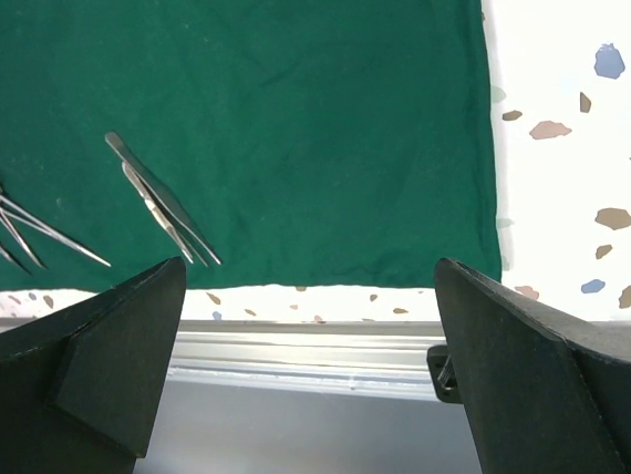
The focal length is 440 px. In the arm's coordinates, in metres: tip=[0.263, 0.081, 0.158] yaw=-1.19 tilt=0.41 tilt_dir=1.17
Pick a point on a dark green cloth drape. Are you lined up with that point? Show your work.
Dark green cloth drape: at (298, 85)
Spot straight below the gripper: (382, 115)
Offset right in the picture ≈ -0.054 m
Offset up in the picture ≈ 0.013 m
Picture right, in the arm's axes = (cos(yaw), sin(yaw)) = (cos(-1.19), sin(-1.19)) = (0.372, -0.928)
Picture up, in the arm's axes = (-sin(yaw), cos(yaw)) = (0.928, 0.372)
Move = offset right × picture right + offset up × picture up = -0.054 × (0.372, -0.928) + 0.013 × (0.928, 0.372) = (-0.008, 0.055) m
New position = tip + move = (0.263, 0.081) + (-0.008, 0.055) = (0.255, 0.136) m
Length of the move = √((-0.008)² + 0.055²) = 0.056 m
Lined up (within 0.02 m)? 0.056 ≥ 0.02, so no
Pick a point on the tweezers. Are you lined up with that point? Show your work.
Tweezers: at (157, 197)
Spot straight below the gripper: (382, 115)
Offset right in the picture ≈ -0.179 m
Offset up in the picture ≈ -0.090 m
Picture right, in the arm's axes = (cos(yaw), sin(yaw)) = (cos(-1.19), sin(-1.19)) = (0.372, -0.928)
Picture up, in the arm's axes = (-sin(yaw), cos(yaw)) = (0.928, 0.372)
Move = offset right × picture right + offset up × picture up = -0.179 × (0.372, -0.928) + (-0.090) × (0.928, 0.372) = (-0.150, 0.133) m
New position = tip + move = (0.263, 0.081) + (-0.150, 0.133) = (0.113, 0.214) m
Length of the move = √((-0.150)² + 0.133²) = 0.200 m
Lined up (within 0.02 m)? 0.200 ≥ 0.02, so no
